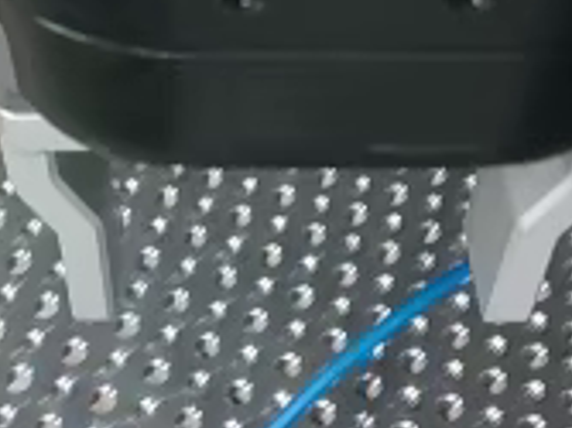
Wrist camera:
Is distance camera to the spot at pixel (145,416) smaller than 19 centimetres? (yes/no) No.
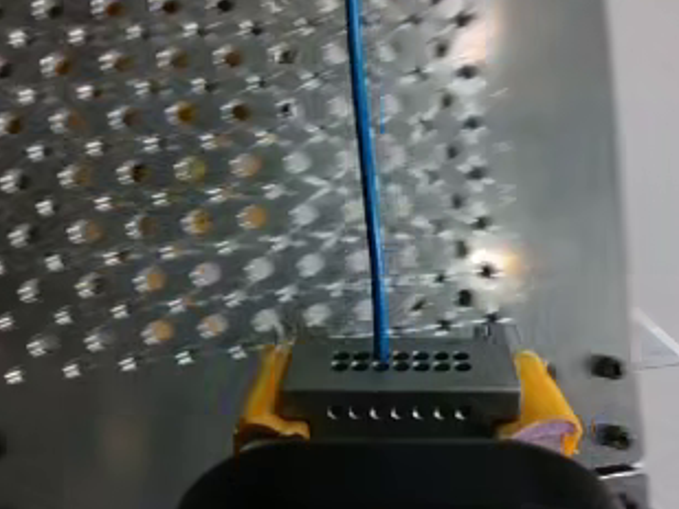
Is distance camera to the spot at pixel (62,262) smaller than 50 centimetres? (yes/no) Yes.
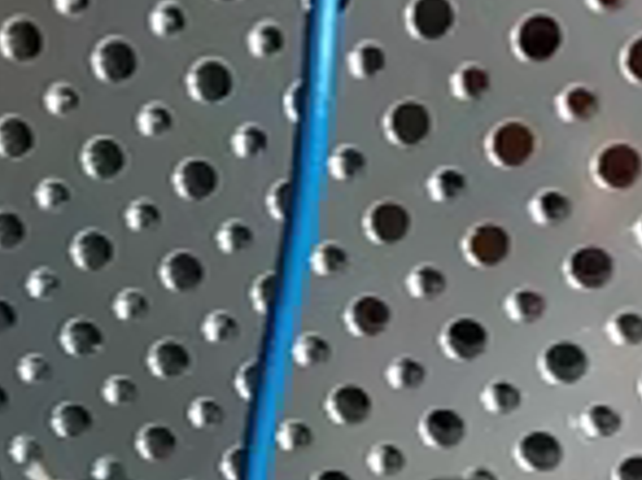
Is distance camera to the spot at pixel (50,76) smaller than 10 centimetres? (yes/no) No.
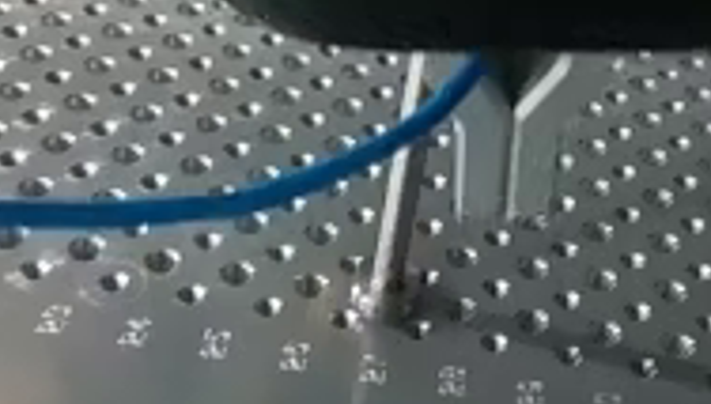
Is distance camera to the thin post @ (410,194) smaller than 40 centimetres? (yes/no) Yes.
